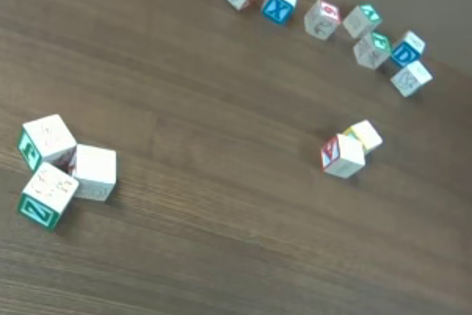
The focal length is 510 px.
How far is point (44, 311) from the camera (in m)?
0.345
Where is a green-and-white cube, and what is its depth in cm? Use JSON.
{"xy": [364, 19], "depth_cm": 63.3}
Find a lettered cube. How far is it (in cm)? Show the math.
Position in the image: (94, 162)
Opposite edges: (88, 197), (97, 148)
Size in the image = sqrt((97 - 88)^2 + (197 - 148)^2) = 50 px
Real size ≈ 3.8 cm
Distance = focal length * real size / size in the image = 510 * 3.8 / 50 = 38.8 cm
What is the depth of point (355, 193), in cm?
52.3
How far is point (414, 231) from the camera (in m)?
0.534
